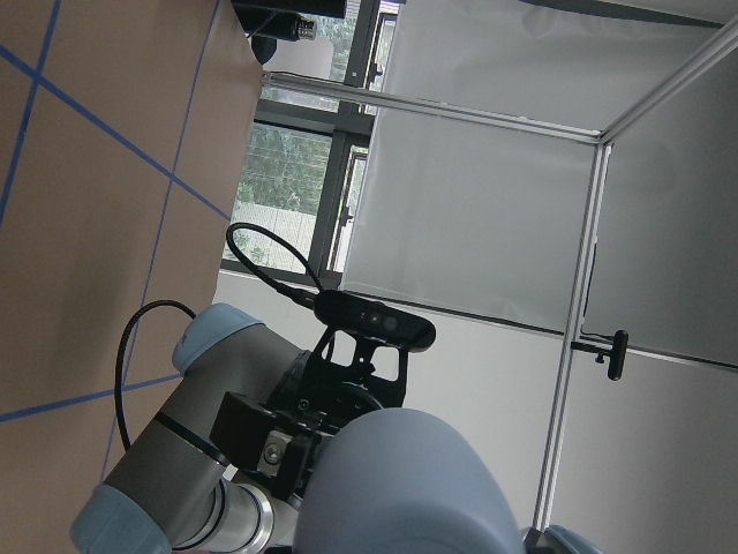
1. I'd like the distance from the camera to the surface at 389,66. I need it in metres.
2.82 meters
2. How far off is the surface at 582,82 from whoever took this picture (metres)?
2.81 meters
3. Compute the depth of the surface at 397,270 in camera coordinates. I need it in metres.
2.66 meters
